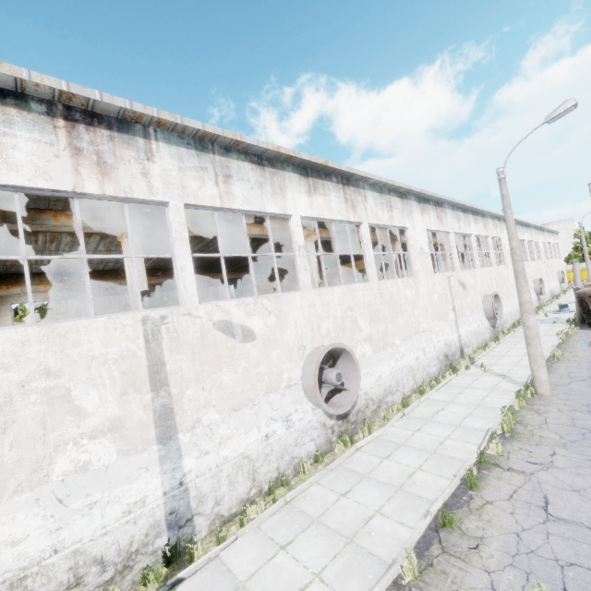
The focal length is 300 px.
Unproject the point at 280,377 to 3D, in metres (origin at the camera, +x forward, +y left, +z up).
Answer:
(8.81, 0.45, -2.44)

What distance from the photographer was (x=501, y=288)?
82.2ft

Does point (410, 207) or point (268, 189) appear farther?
point (410, 207)

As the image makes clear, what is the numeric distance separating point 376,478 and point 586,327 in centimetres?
2285

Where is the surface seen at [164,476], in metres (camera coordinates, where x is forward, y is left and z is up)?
(6.45, 2.85, -3.96)

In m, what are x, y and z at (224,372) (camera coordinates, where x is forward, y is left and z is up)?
(7.68, 1.84, -2.00)

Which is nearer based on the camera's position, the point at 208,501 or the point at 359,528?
the point at 359,528

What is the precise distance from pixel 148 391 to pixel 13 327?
8.75ft

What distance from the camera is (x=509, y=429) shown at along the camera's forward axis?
923cm

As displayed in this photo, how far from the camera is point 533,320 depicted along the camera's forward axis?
11344 millimetres

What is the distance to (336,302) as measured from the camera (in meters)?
10.9

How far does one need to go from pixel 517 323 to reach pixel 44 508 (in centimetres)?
3274

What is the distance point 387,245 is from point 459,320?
21.6ft

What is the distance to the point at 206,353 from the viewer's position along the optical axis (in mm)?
7430

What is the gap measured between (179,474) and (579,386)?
47.9ft

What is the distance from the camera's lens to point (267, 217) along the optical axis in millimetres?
9516

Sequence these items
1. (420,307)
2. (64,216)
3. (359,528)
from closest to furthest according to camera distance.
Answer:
1. (359,528)
2. (64,216)
3. (420,307)

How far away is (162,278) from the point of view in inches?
859

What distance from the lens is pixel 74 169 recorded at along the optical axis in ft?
20.1

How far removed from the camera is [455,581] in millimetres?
4926

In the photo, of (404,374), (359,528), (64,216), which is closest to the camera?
(359,528)

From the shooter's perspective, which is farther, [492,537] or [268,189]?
[268,189]

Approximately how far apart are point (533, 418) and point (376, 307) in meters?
6.30
